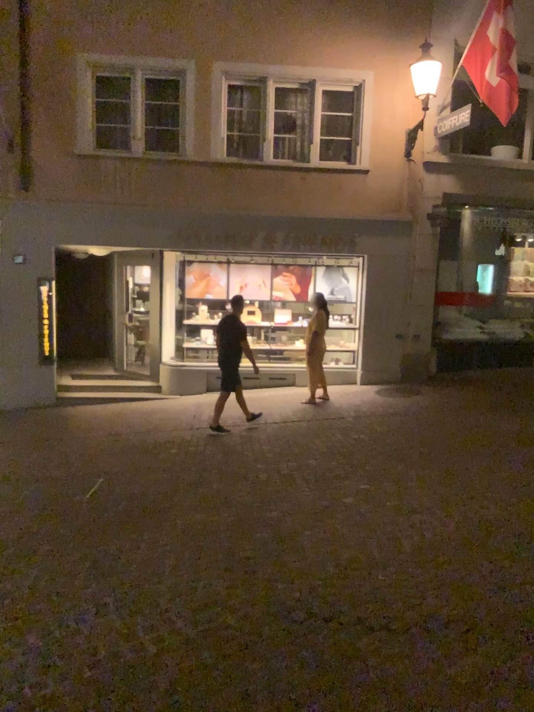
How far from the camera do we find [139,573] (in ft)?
11.9

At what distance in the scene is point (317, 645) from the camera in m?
2.78

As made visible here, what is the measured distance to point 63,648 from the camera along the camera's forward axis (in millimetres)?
2850

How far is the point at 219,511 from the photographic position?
464 centimetres

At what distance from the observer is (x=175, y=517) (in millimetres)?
4570

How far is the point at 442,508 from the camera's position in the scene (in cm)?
443

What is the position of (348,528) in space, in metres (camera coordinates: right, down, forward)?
(0.57, 1.26, 4.18)

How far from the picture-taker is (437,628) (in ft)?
9.42

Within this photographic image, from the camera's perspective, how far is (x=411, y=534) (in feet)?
13.2

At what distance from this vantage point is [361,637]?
2.83 m

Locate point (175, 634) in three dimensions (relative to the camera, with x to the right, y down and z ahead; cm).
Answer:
(-45, 141, 293)

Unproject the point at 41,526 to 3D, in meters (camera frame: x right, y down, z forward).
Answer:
(-1.70, 1.34, 4.51)

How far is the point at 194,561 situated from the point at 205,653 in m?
1.01

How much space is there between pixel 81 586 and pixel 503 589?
7.81 feet
